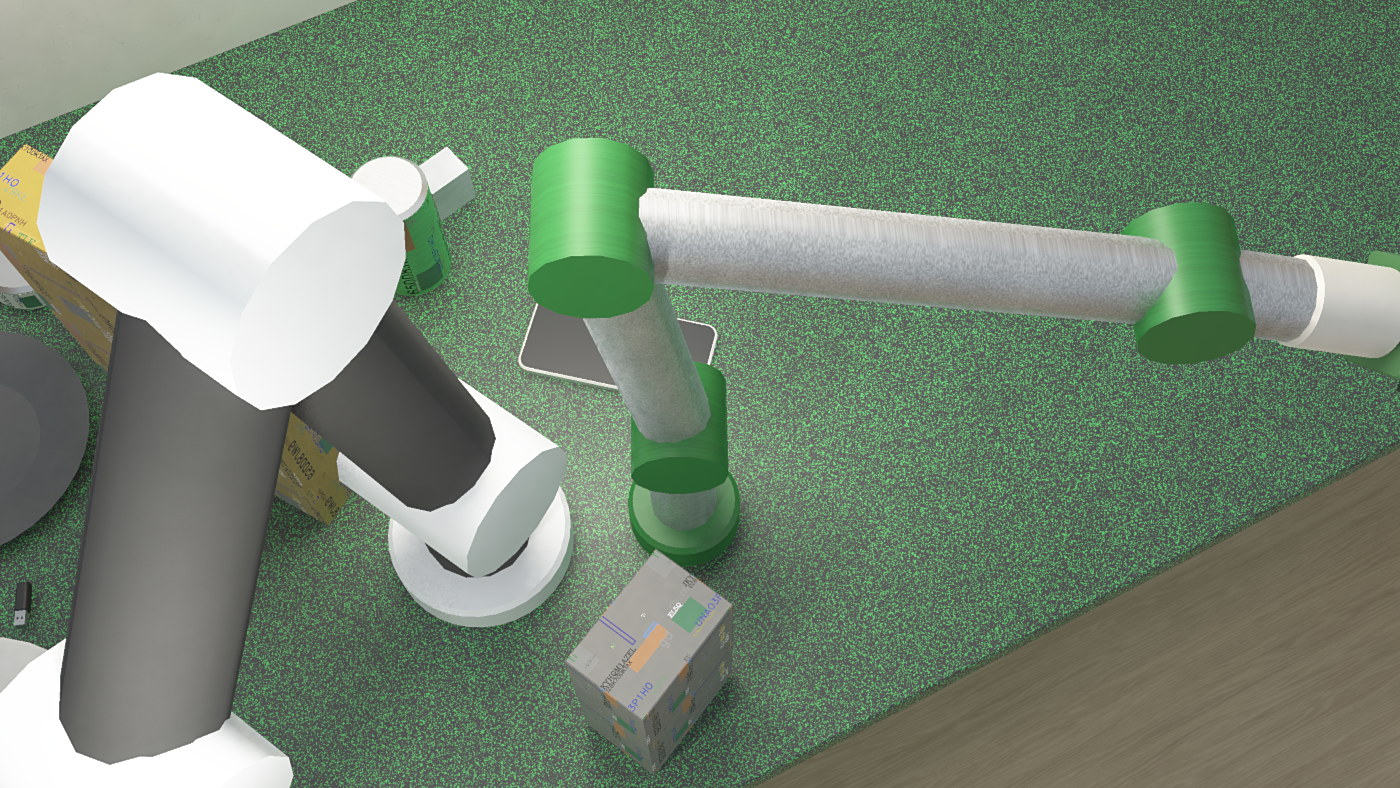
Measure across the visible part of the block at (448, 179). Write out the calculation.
Real size ≈ 5.1 cm
Opposite edges: (438, 152), (459, 207)
Size in pixels = √((459 - 438)² + (207 - 152)²) = 59 px
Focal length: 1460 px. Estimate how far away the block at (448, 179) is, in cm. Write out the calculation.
Depth = focal length × real size / size in pixels = 1460 × 5.1 / 59 = 126.2 cm
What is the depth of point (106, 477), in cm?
66.5
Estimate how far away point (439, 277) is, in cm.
125.3
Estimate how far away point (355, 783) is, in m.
1.08
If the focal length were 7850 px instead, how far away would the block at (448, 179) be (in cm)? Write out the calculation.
Depth = focal length × real size / size in pixels = 7850 × 5.1 / 59 = 678.6 cm
